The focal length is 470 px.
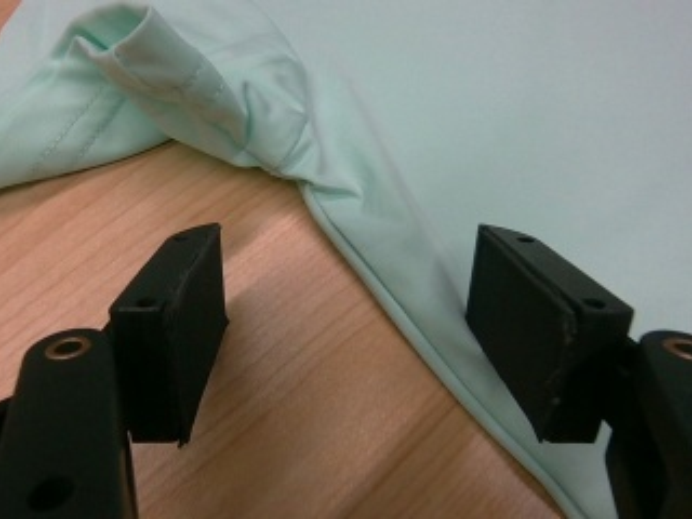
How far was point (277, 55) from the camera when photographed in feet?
0.38

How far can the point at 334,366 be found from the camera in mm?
102

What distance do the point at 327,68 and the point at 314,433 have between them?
0.09m

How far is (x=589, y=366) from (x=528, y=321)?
11 mm

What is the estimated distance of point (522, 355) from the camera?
0.08m

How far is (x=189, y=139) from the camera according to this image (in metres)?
0.11

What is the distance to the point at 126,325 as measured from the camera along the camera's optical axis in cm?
6.4

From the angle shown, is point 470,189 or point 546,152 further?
point 546,152

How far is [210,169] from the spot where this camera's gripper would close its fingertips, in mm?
51

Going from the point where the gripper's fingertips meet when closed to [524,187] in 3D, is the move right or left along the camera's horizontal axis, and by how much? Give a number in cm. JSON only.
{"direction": "right", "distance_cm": 3.9}

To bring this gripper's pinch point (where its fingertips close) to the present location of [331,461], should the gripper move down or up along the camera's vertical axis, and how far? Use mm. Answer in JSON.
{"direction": "down", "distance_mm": 33}

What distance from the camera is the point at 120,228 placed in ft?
0.37

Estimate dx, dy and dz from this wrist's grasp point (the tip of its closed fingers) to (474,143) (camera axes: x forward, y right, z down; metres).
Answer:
(0.002, 0.030, -0.036)

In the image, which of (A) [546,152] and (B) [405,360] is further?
(A) [546,152]

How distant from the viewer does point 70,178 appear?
4.72 inches

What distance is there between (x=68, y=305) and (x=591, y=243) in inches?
4.63

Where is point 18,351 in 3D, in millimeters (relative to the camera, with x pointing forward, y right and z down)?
(98, -72, 20)

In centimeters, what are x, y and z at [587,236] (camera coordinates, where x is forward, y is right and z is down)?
(10.6, 5.2, -0.5)

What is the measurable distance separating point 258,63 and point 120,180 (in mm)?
48

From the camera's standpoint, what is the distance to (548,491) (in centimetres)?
9.0

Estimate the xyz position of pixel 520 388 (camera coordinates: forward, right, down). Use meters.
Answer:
(0.079, 0.028, 0.021)

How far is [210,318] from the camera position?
0.270ft

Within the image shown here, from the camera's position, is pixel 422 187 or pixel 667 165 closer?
pixel 422 187

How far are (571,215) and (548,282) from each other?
0.04m

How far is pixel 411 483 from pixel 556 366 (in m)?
0.04
